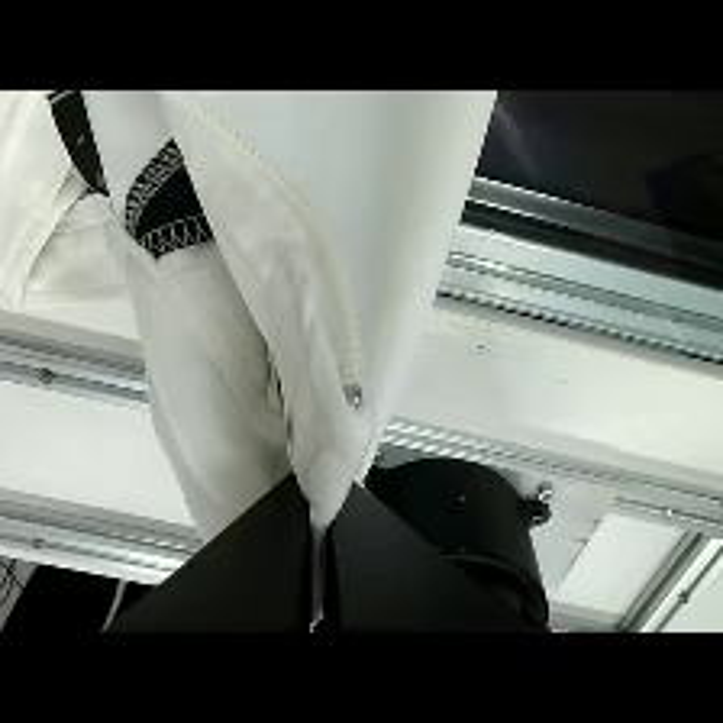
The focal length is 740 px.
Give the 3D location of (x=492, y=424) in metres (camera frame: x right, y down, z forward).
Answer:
(0.101, 0.013, 0.421)

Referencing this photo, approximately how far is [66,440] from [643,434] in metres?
0.338

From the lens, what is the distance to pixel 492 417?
41.9 centimetres

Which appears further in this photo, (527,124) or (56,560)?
(56,560)

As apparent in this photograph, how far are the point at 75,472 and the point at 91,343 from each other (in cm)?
9.8

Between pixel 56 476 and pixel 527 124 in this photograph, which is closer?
pixel 527 124

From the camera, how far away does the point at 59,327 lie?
1.321 ft

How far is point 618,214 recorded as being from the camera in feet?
1.156

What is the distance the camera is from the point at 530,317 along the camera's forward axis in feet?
1.255

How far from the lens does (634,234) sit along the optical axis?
356mm

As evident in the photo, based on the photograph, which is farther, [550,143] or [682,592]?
[682,592]

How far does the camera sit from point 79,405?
43.1 cm

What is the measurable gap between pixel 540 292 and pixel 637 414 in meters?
0.099

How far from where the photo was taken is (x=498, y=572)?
1.237 ft

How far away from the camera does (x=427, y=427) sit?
42.3cm

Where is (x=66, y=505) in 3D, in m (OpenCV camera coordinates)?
(-0.160, 0.067, 0.479)

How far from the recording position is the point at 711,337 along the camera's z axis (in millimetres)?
383

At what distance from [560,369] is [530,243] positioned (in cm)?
7.7

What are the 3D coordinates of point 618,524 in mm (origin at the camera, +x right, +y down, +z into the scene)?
(191, 77, 466)

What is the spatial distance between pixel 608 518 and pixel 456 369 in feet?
0.495

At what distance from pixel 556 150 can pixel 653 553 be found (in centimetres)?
28.1
